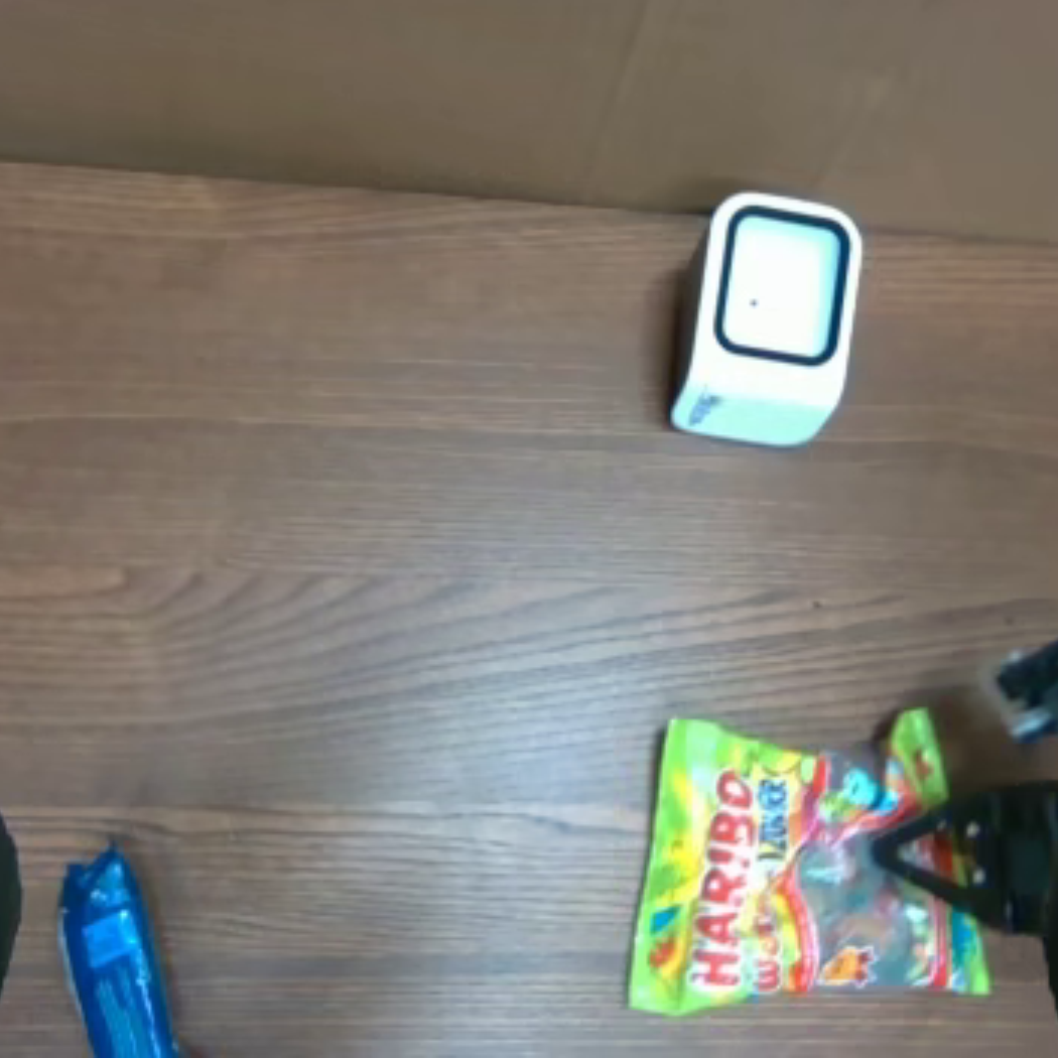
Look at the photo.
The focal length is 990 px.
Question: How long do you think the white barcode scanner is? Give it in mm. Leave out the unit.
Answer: 140

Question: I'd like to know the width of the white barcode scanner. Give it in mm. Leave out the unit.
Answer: 94

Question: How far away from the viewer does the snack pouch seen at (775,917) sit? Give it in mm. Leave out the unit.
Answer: 511

